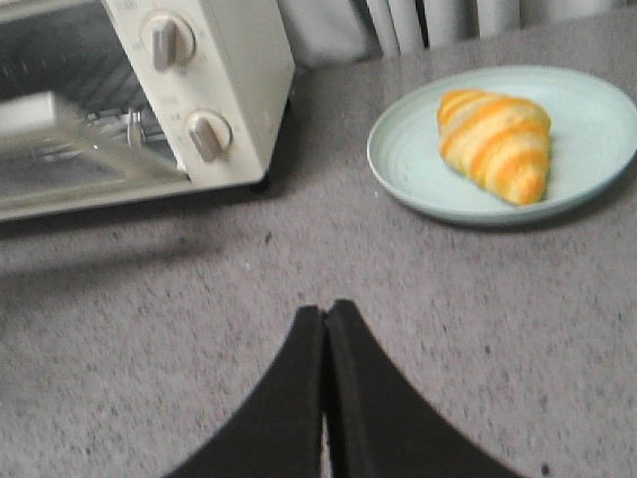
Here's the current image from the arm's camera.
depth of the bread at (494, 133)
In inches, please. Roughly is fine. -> 16 inches
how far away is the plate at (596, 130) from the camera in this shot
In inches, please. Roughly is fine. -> 17 inches
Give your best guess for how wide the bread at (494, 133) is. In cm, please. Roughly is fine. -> 8 centimeters
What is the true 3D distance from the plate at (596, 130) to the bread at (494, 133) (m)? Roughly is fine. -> 0.09 meters
